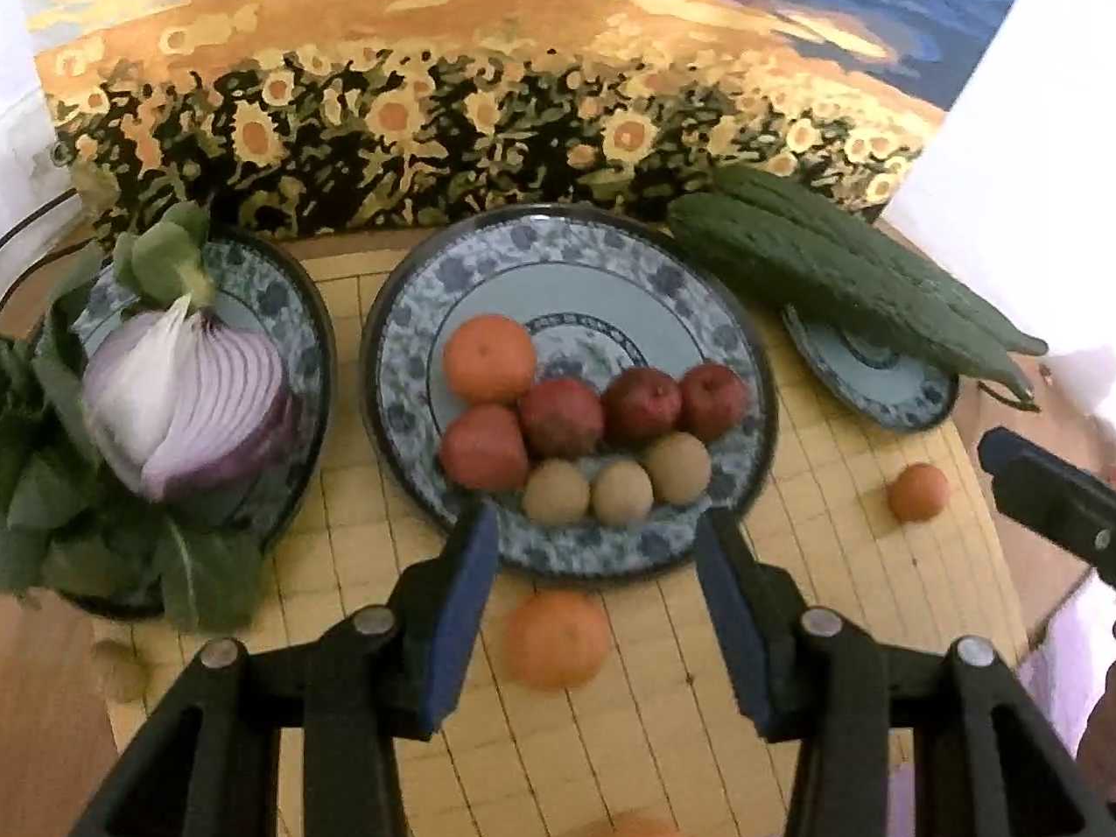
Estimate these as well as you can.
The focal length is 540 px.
how wide would u say the tan round fruit at (680,464) is
Use inches.
0.9 inches
Distance of the sunflower painting at (305,10) from the lens (inches)?
5.6 inches
